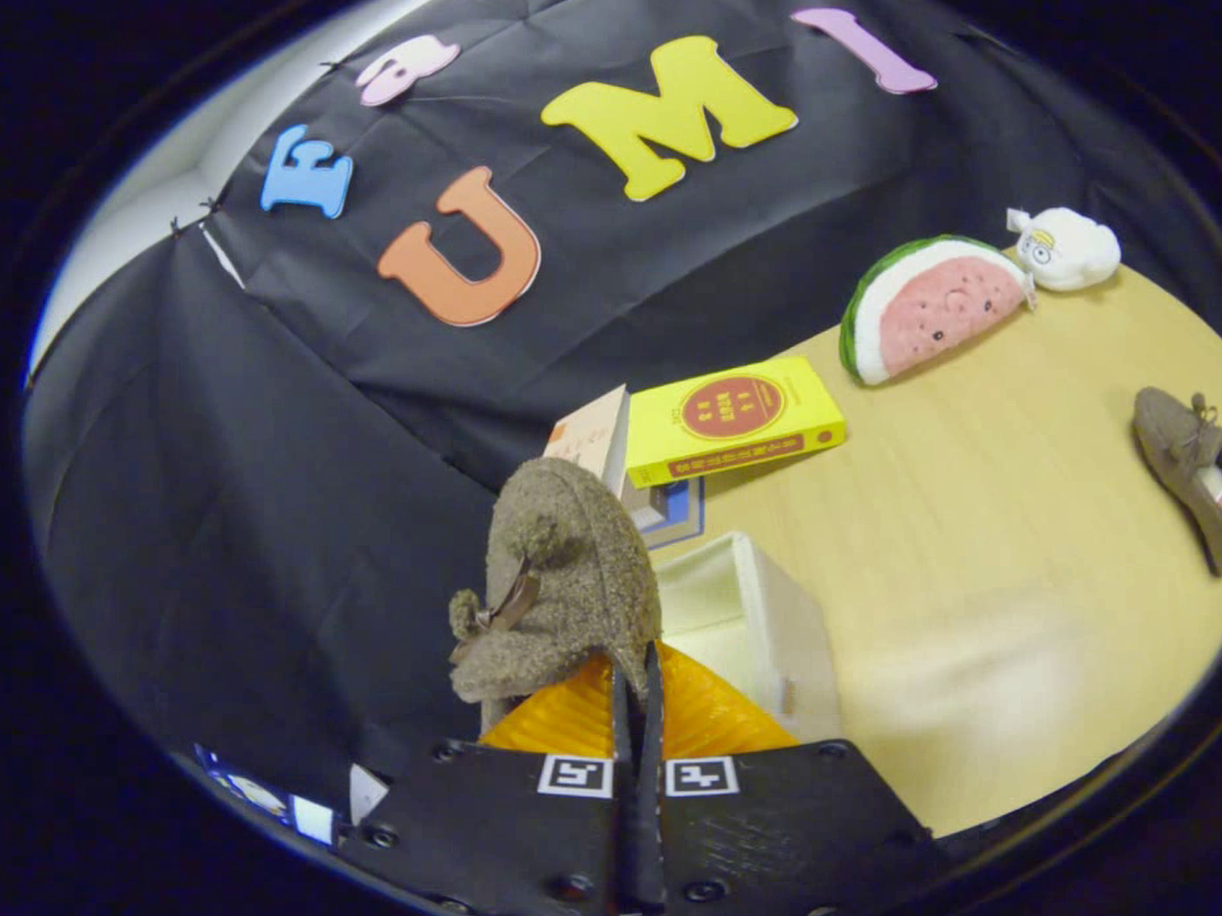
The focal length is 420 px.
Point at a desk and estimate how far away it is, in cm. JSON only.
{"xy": [984, 569], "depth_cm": 26.1}
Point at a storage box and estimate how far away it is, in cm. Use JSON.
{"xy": [768, 622], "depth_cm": 22.2}
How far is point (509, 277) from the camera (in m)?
0.711
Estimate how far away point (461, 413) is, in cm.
93.3
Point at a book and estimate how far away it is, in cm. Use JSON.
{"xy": [736, 417], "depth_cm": 51.2}
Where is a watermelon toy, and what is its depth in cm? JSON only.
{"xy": [932, 305], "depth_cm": 39.9}
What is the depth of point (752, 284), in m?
0.703
